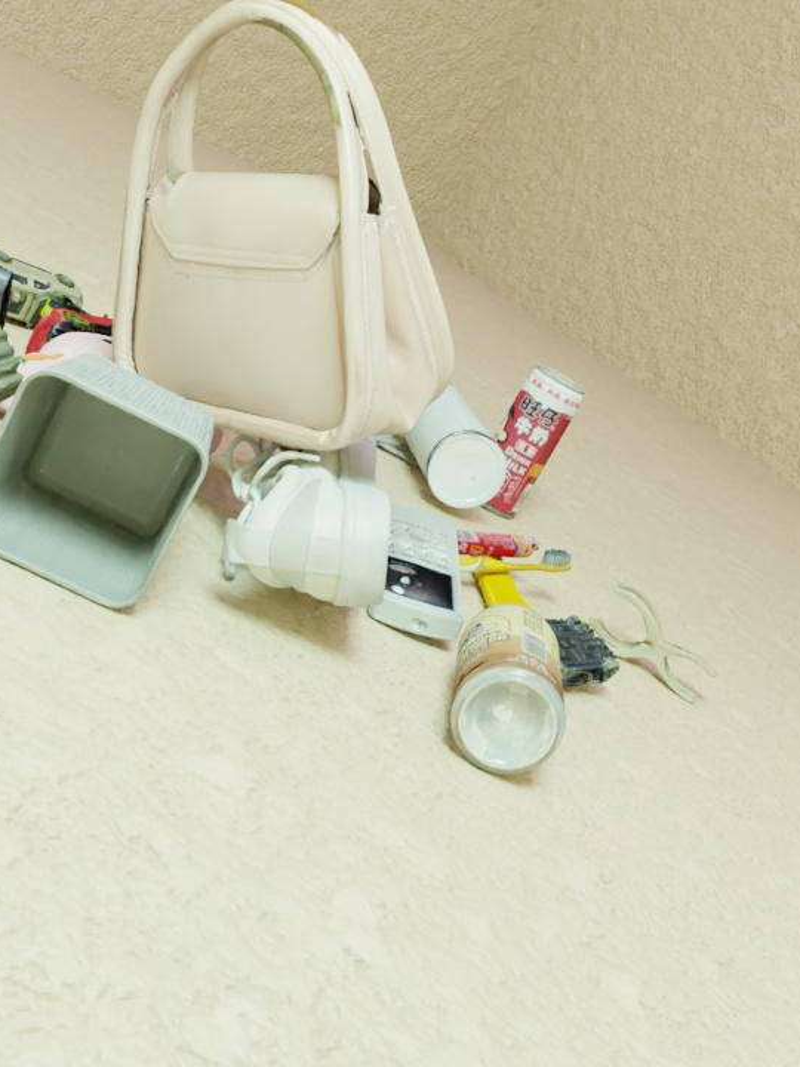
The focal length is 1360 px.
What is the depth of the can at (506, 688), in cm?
73.0
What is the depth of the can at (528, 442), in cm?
121.6
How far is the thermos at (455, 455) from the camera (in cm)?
120.5
